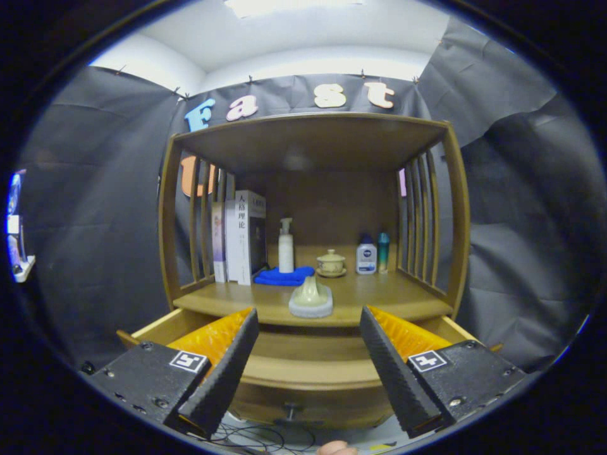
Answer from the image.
Please identify which of point column 138, row 222 and the desk seen at column 395, row 297 is nearest the camera.
A. point column 138, row 222 B. the desk seen at column 395, row 297

B.

Find the distance between the white pump bottle seen at column 286, row 244 and the camera.
A. 37.8 centimeters B. 58.9 centimeters C. 15.5 centimeters D. 24.2 centimeters

B.

Need depth of the small lidded cup seen at column 332, row 263 from the camera.
A. 26.7 centimeters B. 107.7 centimeters C. 53.6 centimeters

C.

